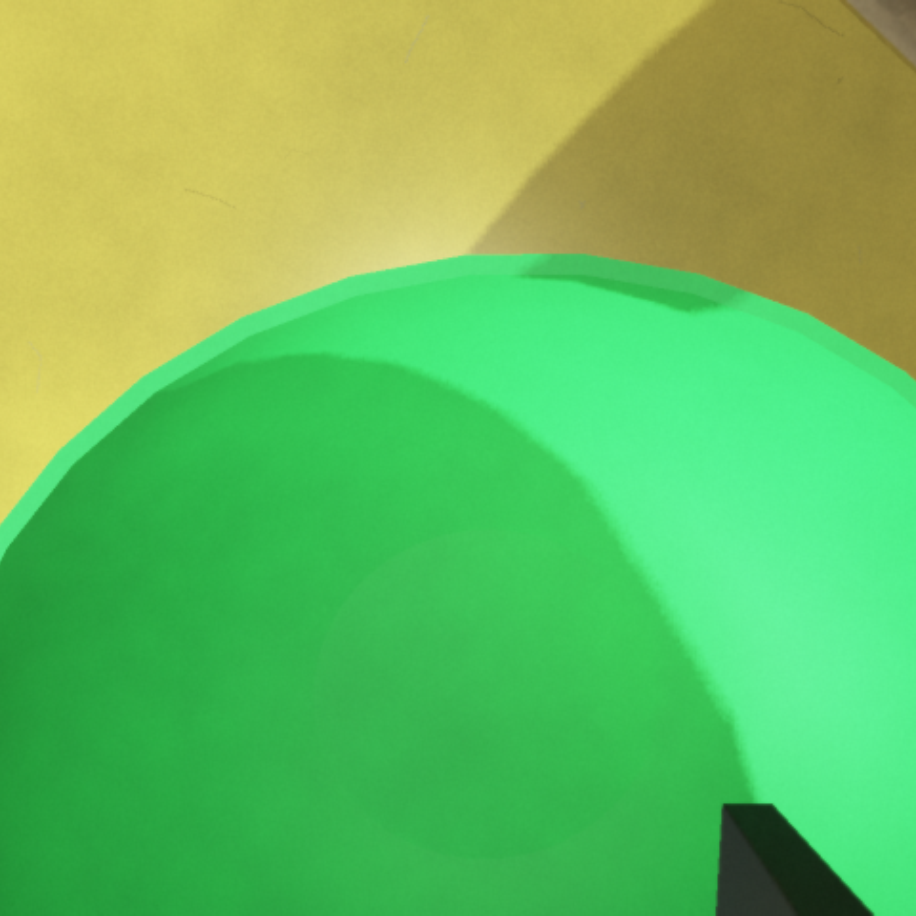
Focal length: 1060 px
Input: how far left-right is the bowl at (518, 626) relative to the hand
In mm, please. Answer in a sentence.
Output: The side-to-side move that centers the gripper on the bowl at (518, 626) is 39 millimetres to the right.
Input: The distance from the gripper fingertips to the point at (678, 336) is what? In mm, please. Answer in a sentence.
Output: Right now, the point at (678, 336) is 111 millimetres from the gripper tips.
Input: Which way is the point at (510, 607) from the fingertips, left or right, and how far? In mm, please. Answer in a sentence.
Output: Laterally, the point at (510, 607) lies away from the gripper tips by 38 millimetres to the right.
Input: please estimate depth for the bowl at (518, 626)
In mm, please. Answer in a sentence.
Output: The estimated depth of the bowl at (518, 626) from the camera is 244 millimetres.
